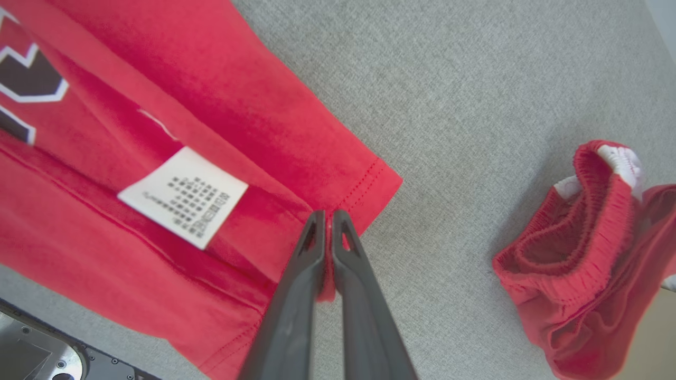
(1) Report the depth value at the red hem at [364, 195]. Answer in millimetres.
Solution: 131 mm
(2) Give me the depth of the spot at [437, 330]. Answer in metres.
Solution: 0.177 m
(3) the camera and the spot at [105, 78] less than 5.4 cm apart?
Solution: no
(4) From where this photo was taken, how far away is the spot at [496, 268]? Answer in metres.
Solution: 0.162 m
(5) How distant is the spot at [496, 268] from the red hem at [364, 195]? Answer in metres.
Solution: 0.103 m
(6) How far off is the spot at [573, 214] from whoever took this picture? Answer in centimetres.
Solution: 15.1 cm
